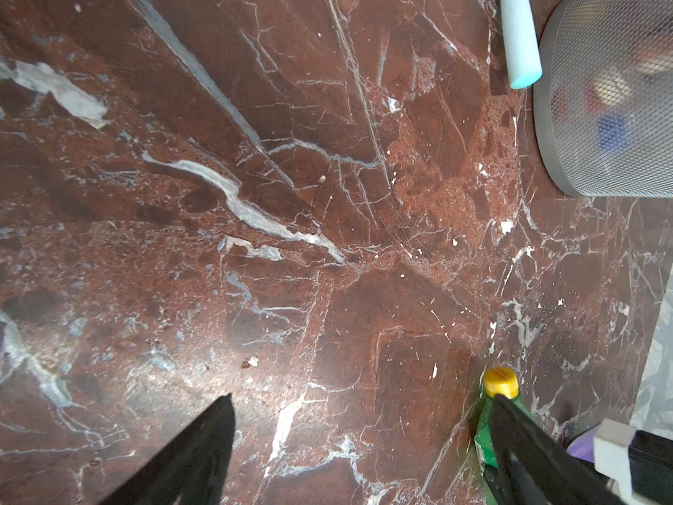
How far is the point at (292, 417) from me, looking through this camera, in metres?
0.201
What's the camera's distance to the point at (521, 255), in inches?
11.7
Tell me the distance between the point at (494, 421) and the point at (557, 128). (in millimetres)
303
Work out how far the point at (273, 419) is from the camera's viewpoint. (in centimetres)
19.5
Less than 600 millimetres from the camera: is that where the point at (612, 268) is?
Yes
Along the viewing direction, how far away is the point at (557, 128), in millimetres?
268
